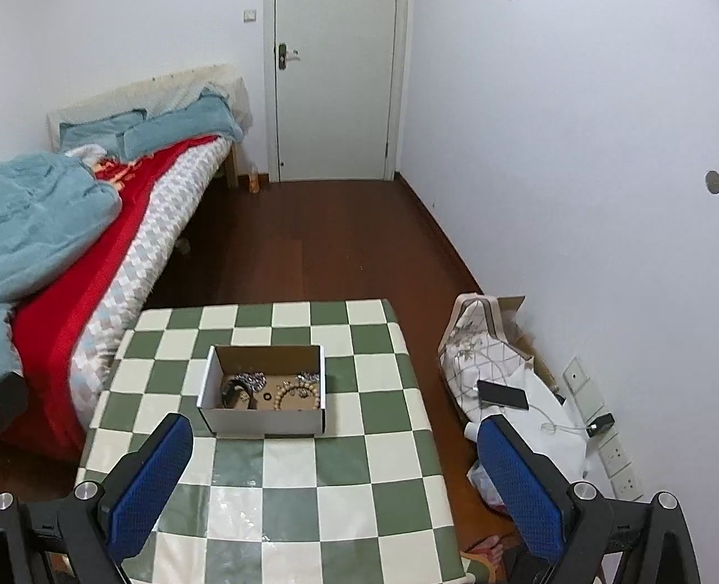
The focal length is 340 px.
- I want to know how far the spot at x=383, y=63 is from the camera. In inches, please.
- 76.9in
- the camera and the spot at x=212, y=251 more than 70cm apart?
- yes
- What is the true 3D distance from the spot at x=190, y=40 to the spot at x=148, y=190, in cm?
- 141.5cm
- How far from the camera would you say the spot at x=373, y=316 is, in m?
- 0.688m
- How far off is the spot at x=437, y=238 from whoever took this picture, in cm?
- 183.7cm
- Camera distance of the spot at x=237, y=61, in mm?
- 1774mm
